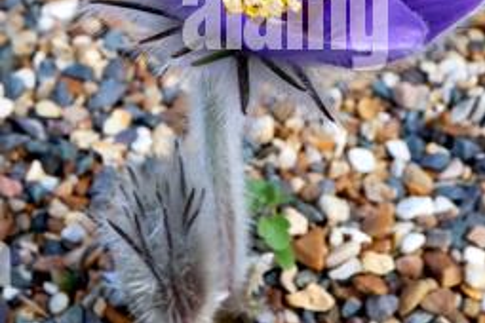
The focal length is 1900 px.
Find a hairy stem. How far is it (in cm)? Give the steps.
Location: (221, 166)
Edge pixels: (212, 65), (236, 301)
Size in pixels = √((236 − 212)² + (301 − 65)²) = 237 px
True size ≈ 4.1 cm
Depth = focal length × true size ÷ size in pixels = 1900 × 4.1 ÷ 237 = 32.9 cm
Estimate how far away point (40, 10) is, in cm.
43.8
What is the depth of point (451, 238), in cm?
39.0
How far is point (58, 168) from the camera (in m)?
0.399
